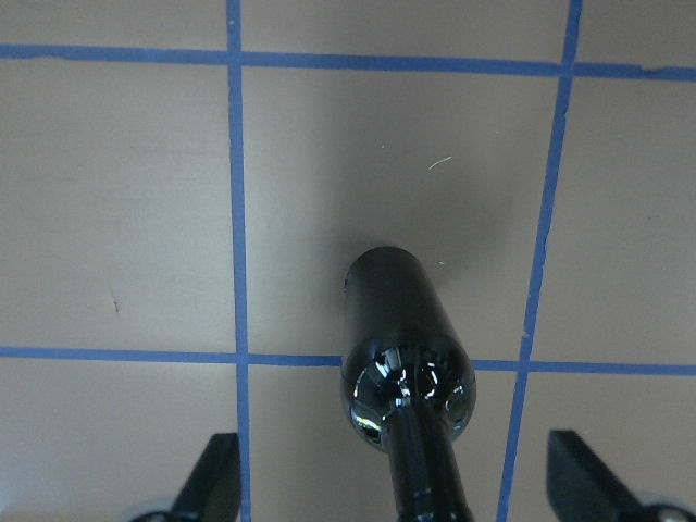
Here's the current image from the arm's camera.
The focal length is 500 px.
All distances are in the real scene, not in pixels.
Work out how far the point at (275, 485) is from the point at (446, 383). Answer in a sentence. Going straight from the point at (275, 485) to the point at (446, 383) covers 30.4 centimetres.
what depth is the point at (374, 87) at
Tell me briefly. The depth of the point at (374, 87) is 36.9 centimetres.
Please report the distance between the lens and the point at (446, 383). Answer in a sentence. The distance between the lens and the point at (446, 383) is 22.7 centimetres.
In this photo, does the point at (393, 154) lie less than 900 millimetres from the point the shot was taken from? Yep.
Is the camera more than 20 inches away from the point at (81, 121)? Nope.
